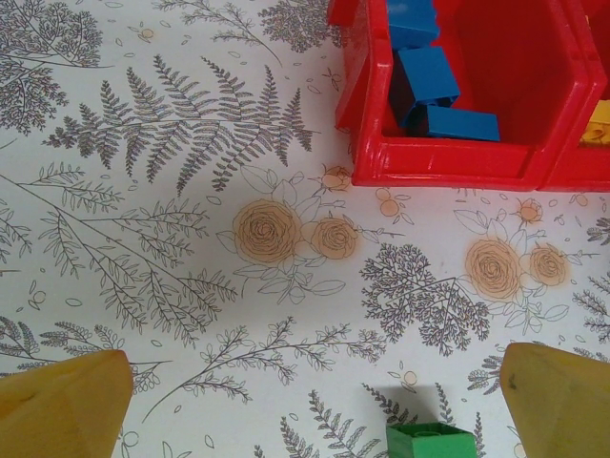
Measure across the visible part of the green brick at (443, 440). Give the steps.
Actual size ≈ 4.3 cm
Opposite edges: (387, 440), (475, 440)
Size in pixels = 475 - 387 = 88 px
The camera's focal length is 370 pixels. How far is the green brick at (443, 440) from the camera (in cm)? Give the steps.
Depth = focal length * actual size / size in pixels = 370 * 4.3 / 88 = 18.1 cm
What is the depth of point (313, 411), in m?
0.193
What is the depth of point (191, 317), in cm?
19.8
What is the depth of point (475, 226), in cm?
24.7
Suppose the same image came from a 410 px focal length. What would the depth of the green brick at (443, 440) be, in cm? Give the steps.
Depth = focal length * actual size / size in pixels = 410 * 4.3 / 88 = 20.0 cm
